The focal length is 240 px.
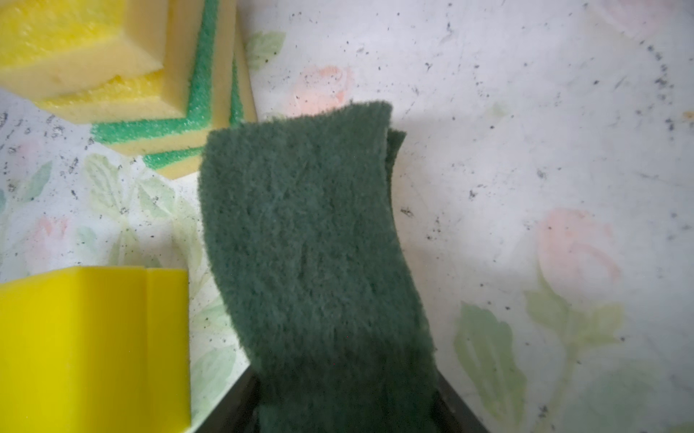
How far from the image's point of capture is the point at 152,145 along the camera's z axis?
5.32 inches

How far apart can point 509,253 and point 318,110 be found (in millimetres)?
132

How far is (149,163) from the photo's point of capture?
0.479ft

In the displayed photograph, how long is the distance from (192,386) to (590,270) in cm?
21.8

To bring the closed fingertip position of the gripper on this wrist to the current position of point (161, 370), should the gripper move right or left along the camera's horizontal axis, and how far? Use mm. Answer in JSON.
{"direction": "left", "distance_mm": 92}

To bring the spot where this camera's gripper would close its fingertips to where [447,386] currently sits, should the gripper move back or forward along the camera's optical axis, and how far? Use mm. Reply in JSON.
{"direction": "back", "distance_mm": 19}

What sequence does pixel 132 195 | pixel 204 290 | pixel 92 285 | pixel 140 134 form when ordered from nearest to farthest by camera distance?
pixel 92 285 → pixel 140 134 → pixel 204 290 → pixel 132 195

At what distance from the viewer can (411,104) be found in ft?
0.472

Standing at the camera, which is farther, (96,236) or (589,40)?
(96,236)

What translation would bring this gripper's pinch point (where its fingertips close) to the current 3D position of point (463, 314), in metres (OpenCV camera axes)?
(0.063, -0.010, 0.028)

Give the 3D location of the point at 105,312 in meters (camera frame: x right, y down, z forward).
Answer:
(-0.102, 0.034, 0.106)

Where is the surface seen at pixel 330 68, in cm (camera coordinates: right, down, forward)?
(-0.6, -9.8, 15.8)

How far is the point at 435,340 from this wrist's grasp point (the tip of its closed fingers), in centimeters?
5.6

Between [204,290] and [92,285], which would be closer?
[92,285]

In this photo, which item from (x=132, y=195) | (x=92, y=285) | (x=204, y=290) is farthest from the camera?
(x=132, y=195)

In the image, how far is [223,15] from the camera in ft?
0.452

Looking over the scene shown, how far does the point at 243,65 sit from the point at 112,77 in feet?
0.280

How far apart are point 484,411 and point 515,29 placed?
0.631 ft

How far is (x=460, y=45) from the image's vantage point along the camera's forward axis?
14.4 cm

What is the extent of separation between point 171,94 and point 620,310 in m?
0.223

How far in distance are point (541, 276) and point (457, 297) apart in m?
0.041

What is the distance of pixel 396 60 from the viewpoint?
0.150 metres

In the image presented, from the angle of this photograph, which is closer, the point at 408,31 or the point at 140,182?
the point at 408,31

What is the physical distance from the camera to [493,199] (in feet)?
0.419

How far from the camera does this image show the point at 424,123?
141 mm

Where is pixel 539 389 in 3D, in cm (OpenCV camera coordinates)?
(9.2, 6.9, 11.2)

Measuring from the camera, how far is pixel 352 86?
15.3 cm
